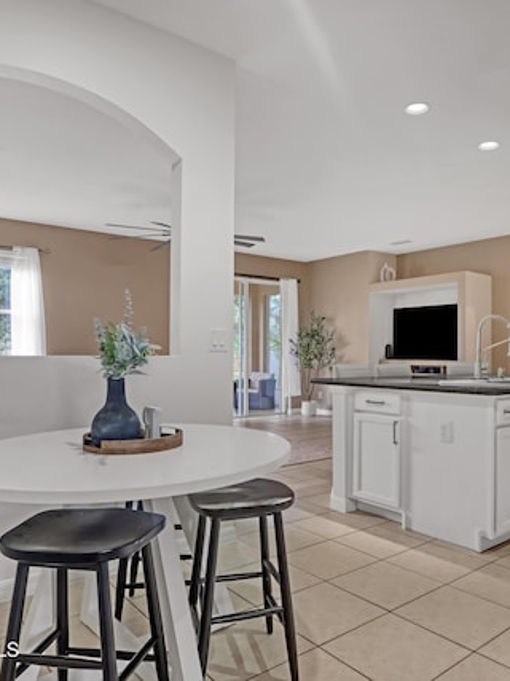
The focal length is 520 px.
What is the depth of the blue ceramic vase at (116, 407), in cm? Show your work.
Opposite edges: (116, 377), (116, 440)
True span ≈ 21.0 cm
Span in pixels = 440 − 377 = 63 px
Distance from the camera = focal length × true span ÷ span in pixels = 520 × 21.0 ÷ 63 = 173.3 cm
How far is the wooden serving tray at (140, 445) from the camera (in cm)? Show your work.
Opposite edges: (82, 446), (183, 437)
True span ≈ 32.2 cm
Span in pixels = √((183 − 82)² + (446 − 437)²) = 101 px
Distance from the camera = focal length × true span ÷ span in pixels = 520 × 32.2 ÷ 101 = 165.8 cm
